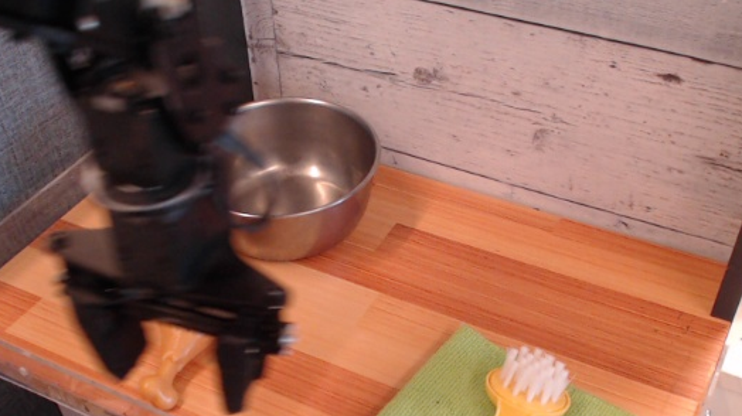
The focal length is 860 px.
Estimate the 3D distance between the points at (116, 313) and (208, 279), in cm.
5.7
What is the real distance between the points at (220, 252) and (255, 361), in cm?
4.6
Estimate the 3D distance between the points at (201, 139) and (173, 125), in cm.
1.1
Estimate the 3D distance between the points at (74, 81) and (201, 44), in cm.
4.6
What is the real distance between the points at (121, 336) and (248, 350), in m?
0.071
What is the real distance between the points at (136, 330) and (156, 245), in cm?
8.2
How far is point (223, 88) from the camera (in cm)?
29.9
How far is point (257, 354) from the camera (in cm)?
34.7
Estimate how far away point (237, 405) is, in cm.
36.5
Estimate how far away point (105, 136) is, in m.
0.286
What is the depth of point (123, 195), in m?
0.296
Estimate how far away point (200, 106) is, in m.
0.287
